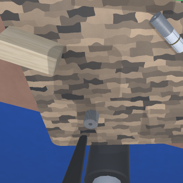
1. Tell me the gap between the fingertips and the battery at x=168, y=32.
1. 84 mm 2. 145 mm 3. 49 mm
2. 145 mm
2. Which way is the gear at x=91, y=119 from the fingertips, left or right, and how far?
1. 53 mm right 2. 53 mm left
2. 53 mm left
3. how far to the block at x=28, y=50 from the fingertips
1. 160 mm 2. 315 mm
1. 160 mm
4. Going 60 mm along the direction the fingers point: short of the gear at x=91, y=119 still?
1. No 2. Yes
2. Yes
